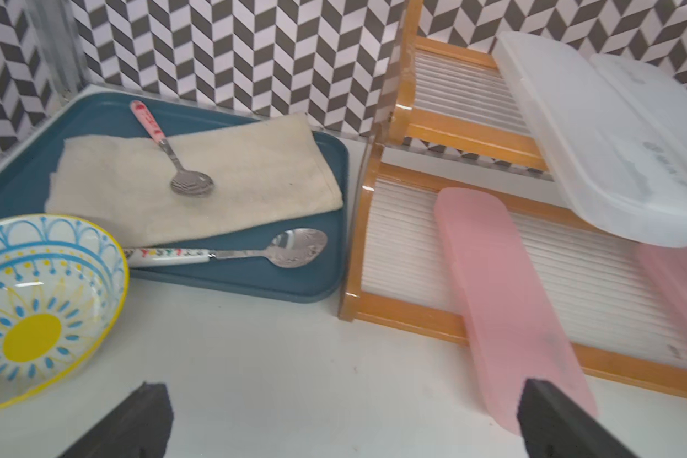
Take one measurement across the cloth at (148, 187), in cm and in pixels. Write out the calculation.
True size ≈ 27.0 cm
Edge pixels: (48, 198), (330, 169)
Size in pixels = √((330 - 48)² + (198 - 169)²) = 283 px
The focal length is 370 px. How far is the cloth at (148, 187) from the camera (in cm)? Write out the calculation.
Depth = focal length × true size / size in pixels = 370 × 27.0 / 283 = 35.3 cm
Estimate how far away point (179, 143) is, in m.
0.412
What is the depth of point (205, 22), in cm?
45.7
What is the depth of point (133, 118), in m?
0.460
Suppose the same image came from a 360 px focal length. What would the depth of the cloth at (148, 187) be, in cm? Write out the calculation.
Depth = focal length × true size / size in pixels = 360 × 27.0 / 283 = 34.3 cm
